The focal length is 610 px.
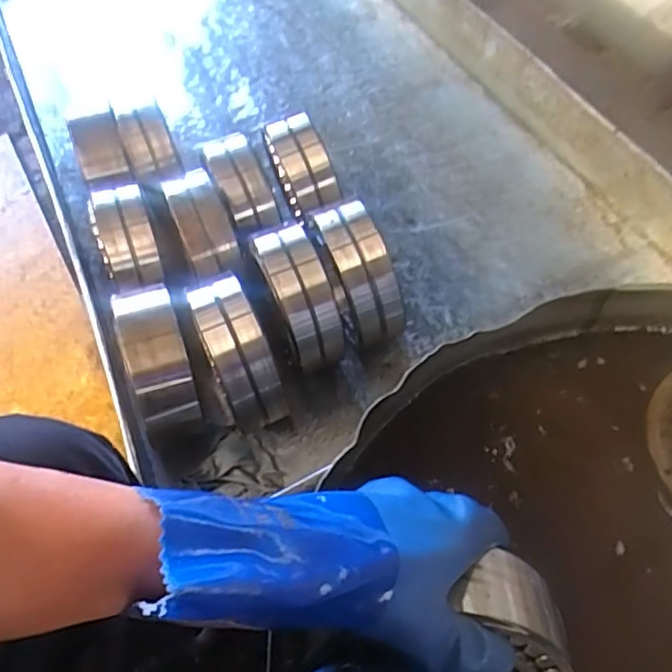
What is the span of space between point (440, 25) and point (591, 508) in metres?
0.870

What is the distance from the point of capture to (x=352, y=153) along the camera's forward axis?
0.941m

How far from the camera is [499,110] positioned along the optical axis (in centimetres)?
96.7

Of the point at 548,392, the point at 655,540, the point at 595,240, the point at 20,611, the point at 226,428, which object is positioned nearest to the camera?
the point at 20,611

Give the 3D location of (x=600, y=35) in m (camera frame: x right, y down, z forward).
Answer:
(0.506, -0.573, 1.159)

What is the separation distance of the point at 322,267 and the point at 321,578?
0.446 meters

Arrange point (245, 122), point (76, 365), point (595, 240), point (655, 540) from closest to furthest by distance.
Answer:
point (655, 540) < point (595, 240) < point (76, 365) < point (245, 122)

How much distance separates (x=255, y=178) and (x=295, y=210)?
64mm

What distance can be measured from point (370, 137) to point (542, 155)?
10.33 inches

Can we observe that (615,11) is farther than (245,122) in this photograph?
Yes

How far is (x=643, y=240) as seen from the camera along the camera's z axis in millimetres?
806

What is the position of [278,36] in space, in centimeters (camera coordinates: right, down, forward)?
(-10.4, -54.1, 109.9)

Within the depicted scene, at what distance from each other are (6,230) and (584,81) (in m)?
1.006

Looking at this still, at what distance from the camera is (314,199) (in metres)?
0.781

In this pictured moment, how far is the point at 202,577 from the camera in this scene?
0.249 metres

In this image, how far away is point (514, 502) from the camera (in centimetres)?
45.7

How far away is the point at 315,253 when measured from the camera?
68.3cm

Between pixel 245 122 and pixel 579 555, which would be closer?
pixel 579 555

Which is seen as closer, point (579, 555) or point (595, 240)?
point (579, 555)

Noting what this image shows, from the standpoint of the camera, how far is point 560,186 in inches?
34.27

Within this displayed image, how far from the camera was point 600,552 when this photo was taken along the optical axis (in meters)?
0.439

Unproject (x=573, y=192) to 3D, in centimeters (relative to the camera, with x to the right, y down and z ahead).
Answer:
(33.9, -20.5, 86.7)

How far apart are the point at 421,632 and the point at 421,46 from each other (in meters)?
0.991
